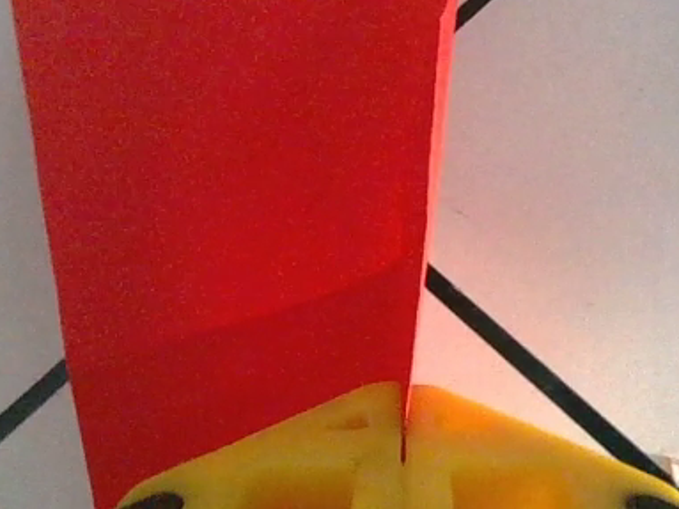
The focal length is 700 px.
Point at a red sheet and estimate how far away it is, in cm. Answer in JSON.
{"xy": [236, 0], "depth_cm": 14.5}
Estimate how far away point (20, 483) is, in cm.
11.3
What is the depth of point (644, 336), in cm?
12.2
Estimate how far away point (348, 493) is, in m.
0.068
